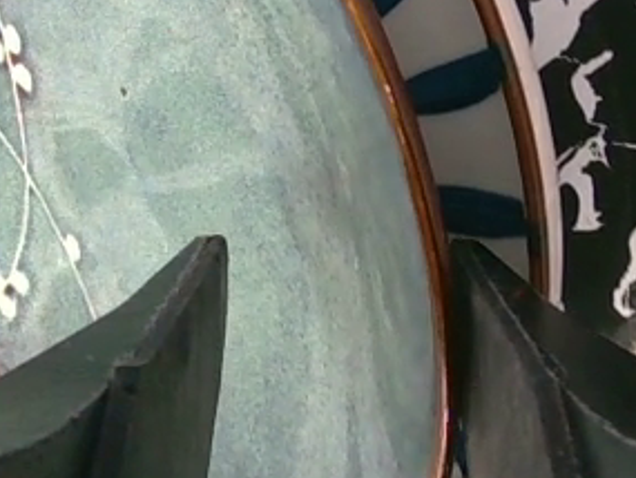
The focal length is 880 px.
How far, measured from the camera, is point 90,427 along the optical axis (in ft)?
0.254

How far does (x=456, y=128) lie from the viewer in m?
0.135

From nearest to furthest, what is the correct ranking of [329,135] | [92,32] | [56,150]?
[329,135]
[92,32]
[56,150]

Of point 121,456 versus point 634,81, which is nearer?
point 121,456

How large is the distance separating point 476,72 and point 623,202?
5.1 centimetres

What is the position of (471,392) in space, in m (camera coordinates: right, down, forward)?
(0.022, 0.021, 0.126)

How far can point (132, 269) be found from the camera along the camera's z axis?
228 millimetres

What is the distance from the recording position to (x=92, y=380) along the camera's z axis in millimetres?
88

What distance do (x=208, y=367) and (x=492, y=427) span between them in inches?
1.79

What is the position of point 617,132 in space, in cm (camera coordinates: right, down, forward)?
(5.7, -2.0, 16.4)

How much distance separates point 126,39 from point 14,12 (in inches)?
1.73

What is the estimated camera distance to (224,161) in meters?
0.187

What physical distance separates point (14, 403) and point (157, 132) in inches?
4.88

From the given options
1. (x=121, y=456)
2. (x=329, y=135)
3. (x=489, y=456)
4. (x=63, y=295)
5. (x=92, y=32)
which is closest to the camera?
(x=121, y=456)

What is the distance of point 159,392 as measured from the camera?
3.97 inches

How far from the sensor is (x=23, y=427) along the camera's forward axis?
0.075 meters

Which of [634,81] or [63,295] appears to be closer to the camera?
[634,81]

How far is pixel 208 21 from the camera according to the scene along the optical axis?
171 mm

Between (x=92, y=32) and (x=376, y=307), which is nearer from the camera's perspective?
(x=376, y=307)

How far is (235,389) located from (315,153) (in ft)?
0.221

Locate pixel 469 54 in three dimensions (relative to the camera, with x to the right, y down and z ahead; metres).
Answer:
(0.024, -0.029, 0.133)

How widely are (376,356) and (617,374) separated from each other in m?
0.077

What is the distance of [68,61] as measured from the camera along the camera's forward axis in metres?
0.214
